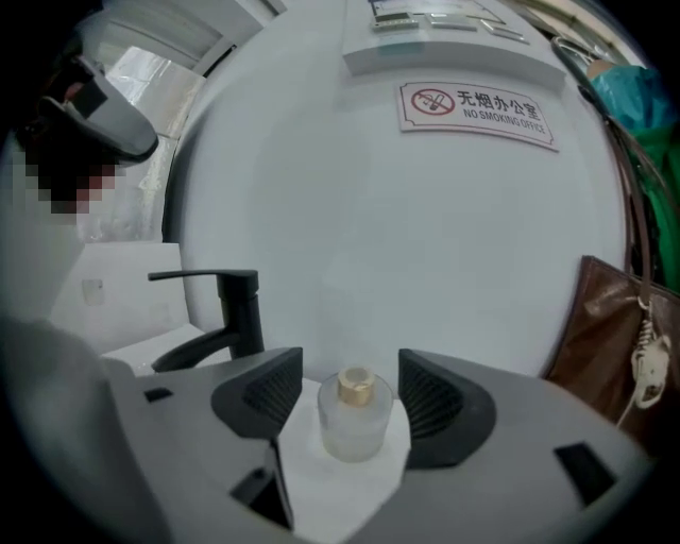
Can you see the black faucet?
yes
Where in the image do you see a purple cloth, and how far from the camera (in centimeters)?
The camera can't see the purple cloth from here.
